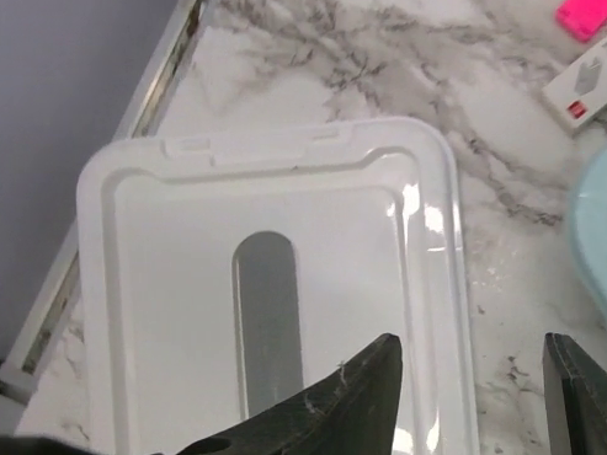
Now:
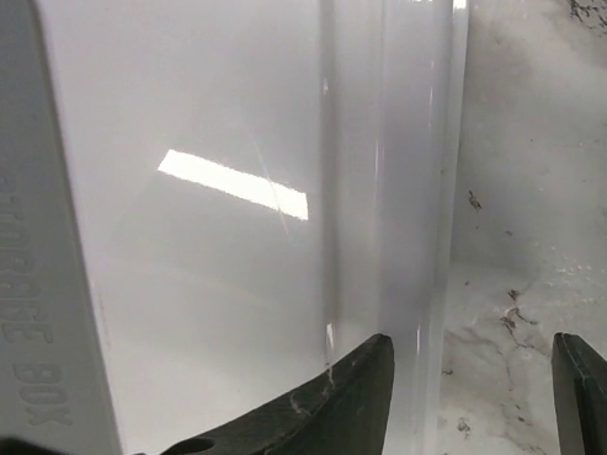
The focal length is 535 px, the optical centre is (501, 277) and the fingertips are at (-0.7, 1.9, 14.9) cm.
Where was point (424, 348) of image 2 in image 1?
[465, 397]
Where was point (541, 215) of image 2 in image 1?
[516, 312]
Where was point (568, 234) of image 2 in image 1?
[533, 319]
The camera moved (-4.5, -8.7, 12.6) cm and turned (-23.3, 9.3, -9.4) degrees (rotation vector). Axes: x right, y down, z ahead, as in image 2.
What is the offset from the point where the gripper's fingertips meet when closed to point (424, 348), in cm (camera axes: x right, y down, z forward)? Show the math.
Same point in image 1: (465, 397)
Lens distortion: small
Without the rotation = (465, 397) rotated by (23.3, -9.3, 9.4) degrees = (374, 162)
Parallax in y = 162 - 348 = -186 px
Pixels from centre = 162 - 277 = -115 px
Depth = (focal length × move down - pixels from centre × move ahead) / parallax = (535 × (-8.7) - (-115) × 12.6) / (-186) = (-4654.5 - (-1449)) / (-186) = -3205.5 / (-186) = 17.2 cm
Right of the camera = (x - centre x) × depth / focal length = (424 - 501) × 17.2 / 535 = -2.5 cm
Down from the camera = (y - centre y) × depth / focal length = (348 - 277) × 17.2 / 535 = 2.3 cm
From the fingertips = (right, down, depth) - fingertips = (-2.5, 2.3, 17.2) - (-0.7, 1.9, 14.9) = (-1.8, 0.4, 2.3) cm
If I closed now, would that point be between the fingertips? no
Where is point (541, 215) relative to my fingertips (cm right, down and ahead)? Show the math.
Same point in image 1: (516, 312)
Lens distortion: small
Without the rotation = (516, 312) rotated by (23.3, -9.3, 9.4) degrees = (439, 81)
Parallax in y = 81 - 215 = -134 px
Pixels from centre = 81 - 277 = -196 px
Depth = (focal length × move down - pixels from centre × move ahead) / parallax = (535 × (-8.7) - (-196) × 12.6) / (-134) = (-4654.5 - (-2469.6)) / (-134) = -2184.9 / (-134) = 16.3 cm
Right of the camera = (x - centre x) × depth / focal length = (541 - 501) × 16.3 / 535 = 1.2 cm
Down from the camera = (y - centre y) × depth / focal length = (215 - 277) × 16.3 / 535 = -1.9 cm
From the fingertips = (right, down, depth) - fingertips = (1.2, -1.9, 16.3) - (-0.7, 1.9, 14.9) = (1.9, -3.8, 1.4) cm
If I closed now, would that point be between the fingertips? no
